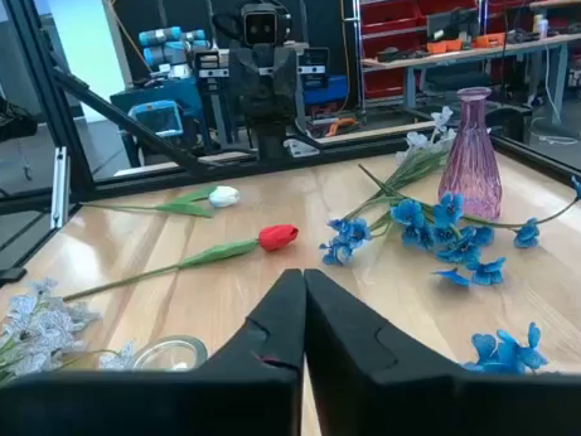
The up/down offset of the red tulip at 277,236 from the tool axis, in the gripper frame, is 13.3 centimeters down.
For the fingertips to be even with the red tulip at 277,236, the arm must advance 33.3 centimeters.
